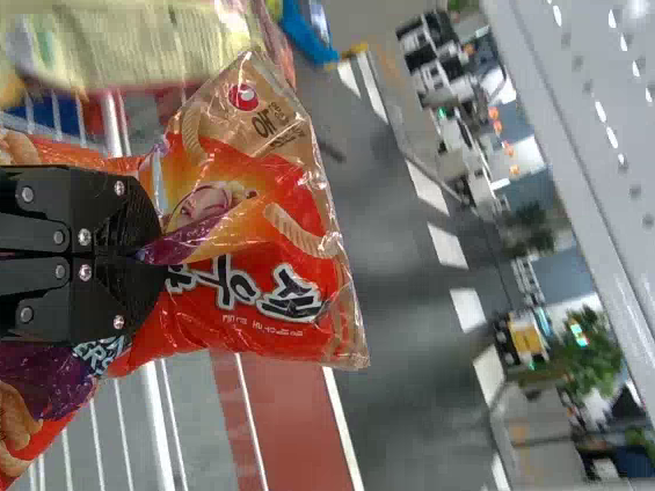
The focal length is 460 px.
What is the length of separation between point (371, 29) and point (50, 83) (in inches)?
84.22

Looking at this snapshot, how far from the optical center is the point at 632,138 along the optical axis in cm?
24.2

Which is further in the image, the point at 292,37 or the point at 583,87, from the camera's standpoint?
the point at 292,37

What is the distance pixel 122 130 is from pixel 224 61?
0.458 feet

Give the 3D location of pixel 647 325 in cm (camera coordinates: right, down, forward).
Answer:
(15.9, 4.0, 22.8)

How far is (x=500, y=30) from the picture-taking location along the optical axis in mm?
279

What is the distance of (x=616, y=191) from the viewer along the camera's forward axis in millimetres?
243

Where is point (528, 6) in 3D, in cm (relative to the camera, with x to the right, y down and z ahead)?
(11.9, -14.2, 27.3)

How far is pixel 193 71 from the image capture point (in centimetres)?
36.6

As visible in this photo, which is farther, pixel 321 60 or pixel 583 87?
pixel 321 60

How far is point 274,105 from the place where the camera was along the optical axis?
0.640 feet

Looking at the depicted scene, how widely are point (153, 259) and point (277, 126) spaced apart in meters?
0.077

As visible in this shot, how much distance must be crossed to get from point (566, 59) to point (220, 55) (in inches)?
10.02

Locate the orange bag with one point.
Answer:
(254, 268)

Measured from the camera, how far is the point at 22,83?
338mm

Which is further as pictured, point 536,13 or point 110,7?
point 110,7

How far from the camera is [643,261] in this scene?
23.3 centimetres

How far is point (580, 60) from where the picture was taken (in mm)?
257
